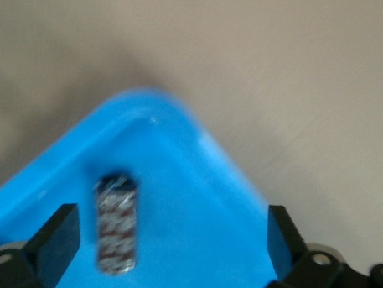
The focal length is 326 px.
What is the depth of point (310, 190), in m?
0.258
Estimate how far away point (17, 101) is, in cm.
21.0
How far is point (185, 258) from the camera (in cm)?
24.8
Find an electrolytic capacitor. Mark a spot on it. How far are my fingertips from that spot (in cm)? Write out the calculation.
Where the fingertips would meet: pixel (173, 223), depth: about 16.4 cm
Electrolytic capacitor: pixel (116, 225), depth: about 21.9 cm
Ahead = object depth - fingertip depth = 21.9 - 16.4 = 5.5 cm
Right of the fingertips: about -4.2 cm
Down from the fingertips: about 2.2 cm
Distance = sqrt(ahead^2 + right^2 + down^2) = sqrt(5.5^2 + (-4.2)^2 + 2.2^2) = 7.3 cm
